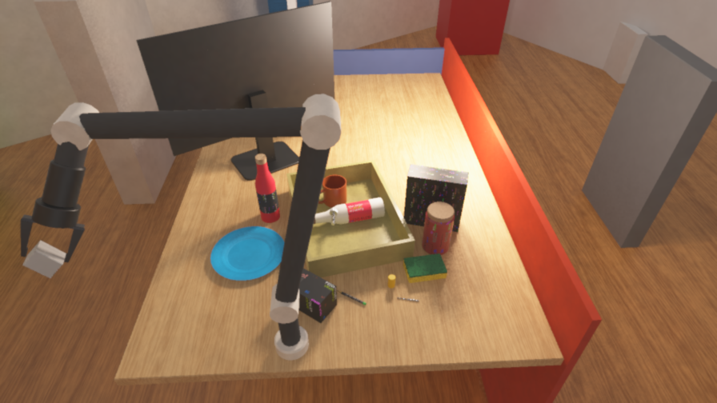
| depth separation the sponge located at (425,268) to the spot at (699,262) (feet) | 3 |
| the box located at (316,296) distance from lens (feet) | 4 |
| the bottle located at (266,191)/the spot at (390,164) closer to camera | bottle located at (266,191) |
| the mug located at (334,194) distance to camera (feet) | 5 |
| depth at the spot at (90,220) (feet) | 8 |
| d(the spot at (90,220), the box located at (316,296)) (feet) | 6 |
